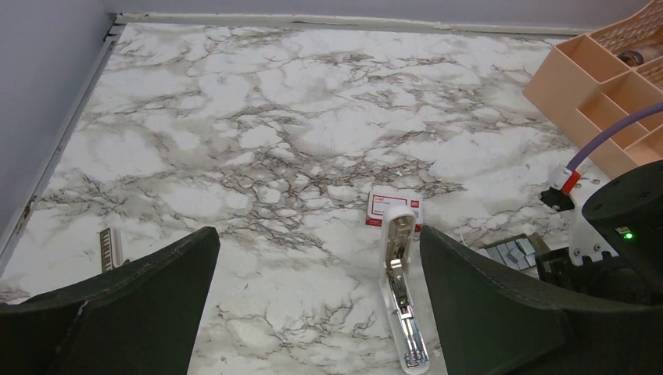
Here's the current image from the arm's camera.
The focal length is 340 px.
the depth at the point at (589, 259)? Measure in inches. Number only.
11.0
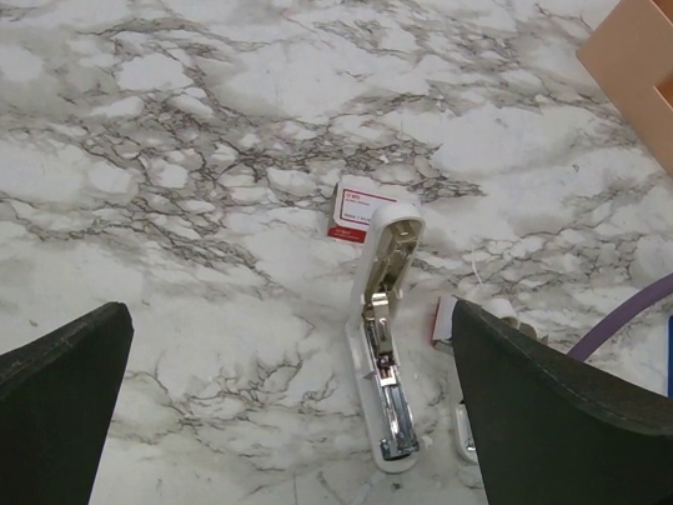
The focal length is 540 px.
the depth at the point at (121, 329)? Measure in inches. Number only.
5.5
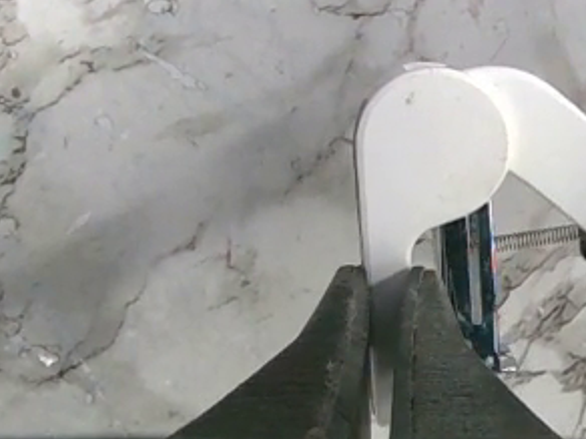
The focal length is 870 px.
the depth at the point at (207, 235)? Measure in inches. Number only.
9.1
